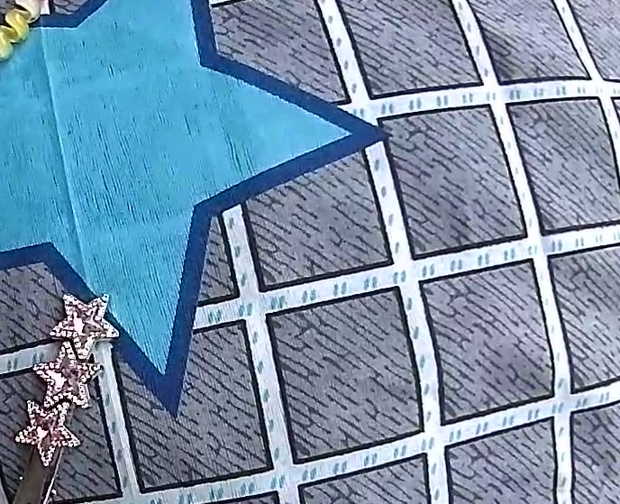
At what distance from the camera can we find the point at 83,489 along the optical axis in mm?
129

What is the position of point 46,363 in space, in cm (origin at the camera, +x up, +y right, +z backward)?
(-2.7, -6.5, -12.5)

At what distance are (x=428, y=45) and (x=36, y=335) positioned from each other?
0.448ft

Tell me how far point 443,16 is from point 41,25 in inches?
4.64

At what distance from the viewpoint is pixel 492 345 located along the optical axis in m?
0.142

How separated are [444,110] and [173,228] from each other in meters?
0.082

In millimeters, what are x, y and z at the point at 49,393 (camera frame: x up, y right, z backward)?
(-34, -64, -123)

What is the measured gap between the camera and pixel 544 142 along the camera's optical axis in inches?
6.04

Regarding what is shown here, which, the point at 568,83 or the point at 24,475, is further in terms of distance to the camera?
the point at 568,83

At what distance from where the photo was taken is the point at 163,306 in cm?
13.6

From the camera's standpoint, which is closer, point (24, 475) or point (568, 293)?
point (24, 475)

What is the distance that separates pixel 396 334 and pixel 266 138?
0.060 meters

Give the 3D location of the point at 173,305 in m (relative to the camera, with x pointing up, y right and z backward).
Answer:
(-0.013, -0.034, -0.137)

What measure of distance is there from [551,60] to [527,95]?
0.017 meters

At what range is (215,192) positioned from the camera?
141 millimetres

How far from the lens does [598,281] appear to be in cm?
14.8

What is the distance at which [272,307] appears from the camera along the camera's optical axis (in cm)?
13.8

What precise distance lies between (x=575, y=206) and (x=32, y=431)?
16.2 cm

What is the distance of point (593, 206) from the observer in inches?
6.00

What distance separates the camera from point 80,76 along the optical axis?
0.142 metres
